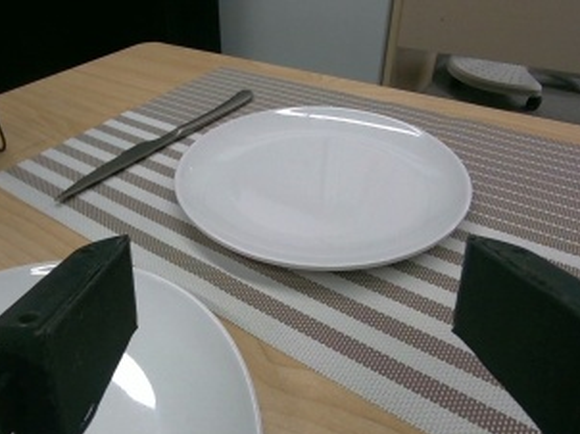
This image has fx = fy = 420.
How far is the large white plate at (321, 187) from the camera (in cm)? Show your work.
Actual size ≈ 19.3 cm
Edge pixels: (175, 189), (471, 189)
Size in the image = 471 − 175 = 296 px
Depth = focal length × actual size ÷ size in the image = 420 × 19.3 ÷ 296 = 27.4 cm
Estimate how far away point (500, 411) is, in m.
0.175
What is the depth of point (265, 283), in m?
0.236
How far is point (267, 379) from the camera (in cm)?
19.1
